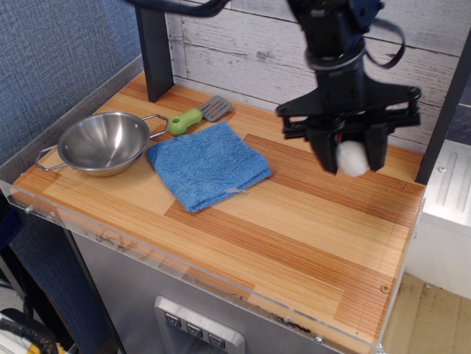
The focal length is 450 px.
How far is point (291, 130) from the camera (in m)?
0.354
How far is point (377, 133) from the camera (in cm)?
32.8
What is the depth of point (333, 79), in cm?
30.2
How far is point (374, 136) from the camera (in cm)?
33.0
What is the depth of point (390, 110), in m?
0.332
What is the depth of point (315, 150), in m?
0.353
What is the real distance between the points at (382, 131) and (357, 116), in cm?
2.4
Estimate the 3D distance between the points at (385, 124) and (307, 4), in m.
0.103
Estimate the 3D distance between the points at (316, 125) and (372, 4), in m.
0.095
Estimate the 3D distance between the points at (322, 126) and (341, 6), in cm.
10.1
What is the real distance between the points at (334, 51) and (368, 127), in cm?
7.2
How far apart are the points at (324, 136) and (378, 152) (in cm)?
4.4
